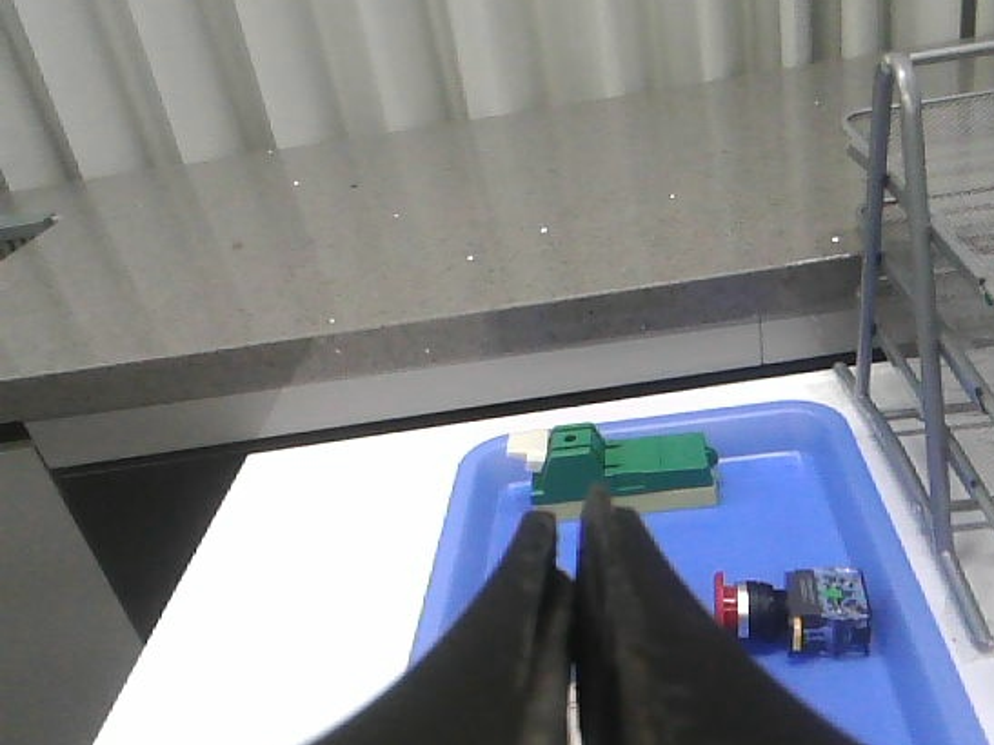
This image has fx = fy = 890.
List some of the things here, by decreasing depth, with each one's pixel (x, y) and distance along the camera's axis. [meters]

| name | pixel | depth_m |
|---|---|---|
| green plastic part | [578, 456] | 0.555 |
| black cylindrical part | [767, 616] | 0.450 |

